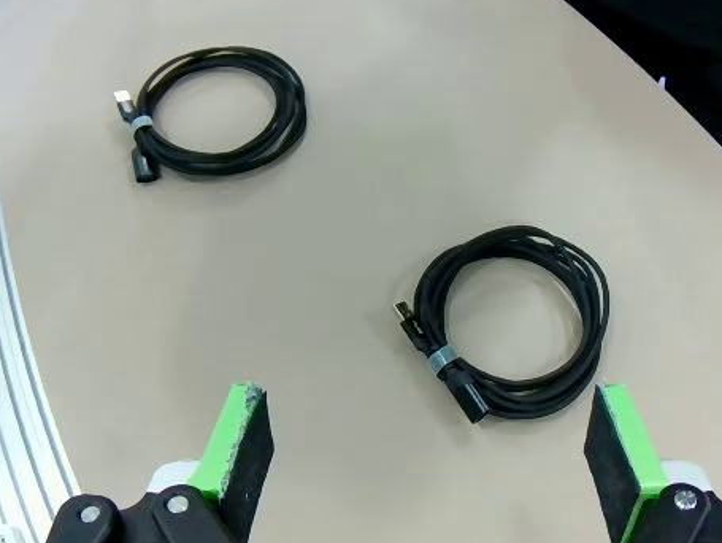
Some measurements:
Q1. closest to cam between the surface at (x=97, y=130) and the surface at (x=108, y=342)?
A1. the surface at (x=108, y=342)

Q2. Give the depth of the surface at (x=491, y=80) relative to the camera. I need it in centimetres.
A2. ~49.0 centimeters

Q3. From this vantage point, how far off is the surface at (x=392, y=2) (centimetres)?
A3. ~54.6 centimeters

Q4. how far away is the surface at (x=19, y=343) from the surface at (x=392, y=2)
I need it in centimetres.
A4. ~53.1 centimeters

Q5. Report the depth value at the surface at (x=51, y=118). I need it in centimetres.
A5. ~49.1 centimeters

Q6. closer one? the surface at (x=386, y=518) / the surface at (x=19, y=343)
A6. the surface at (x=386, y=518)

